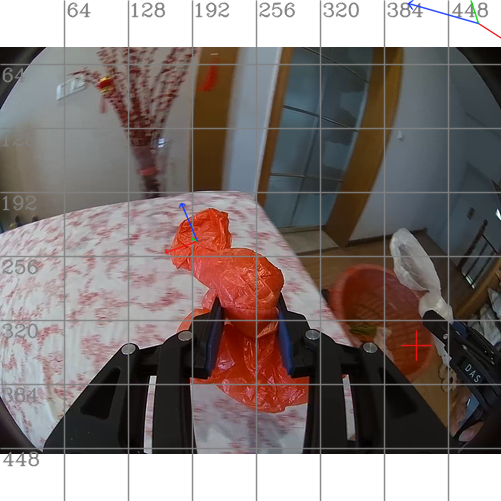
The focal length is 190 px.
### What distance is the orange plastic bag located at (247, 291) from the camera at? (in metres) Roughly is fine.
The camera is 0.10 m from the orange plastic bag located at (247, 291).

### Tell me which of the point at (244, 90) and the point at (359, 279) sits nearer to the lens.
Going with the point at (359, 279).

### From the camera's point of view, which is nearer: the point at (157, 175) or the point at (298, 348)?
The point at (298, 348) is nearer the lens.

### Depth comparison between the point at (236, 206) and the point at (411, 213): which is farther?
The point at (411, 213).

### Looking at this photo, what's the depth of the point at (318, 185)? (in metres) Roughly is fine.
Its depth is about 1.52 m.

